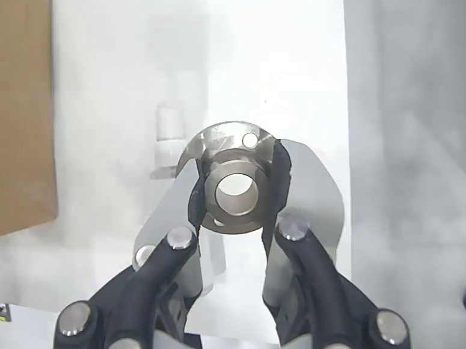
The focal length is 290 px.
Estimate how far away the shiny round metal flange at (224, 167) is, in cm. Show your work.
Actual size ≈ 5.1 cm
Opposite edges: (219, 232), (229, 121)
Apparent size = √((229 - 219)² + (232 - 121)²) = 111 px
Depth = focal length · actual size / apparent size = 290 · 5.1 / 111 = 13.3 cm
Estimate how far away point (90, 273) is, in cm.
27.2
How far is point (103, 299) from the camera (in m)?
0.076
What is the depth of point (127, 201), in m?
0.254
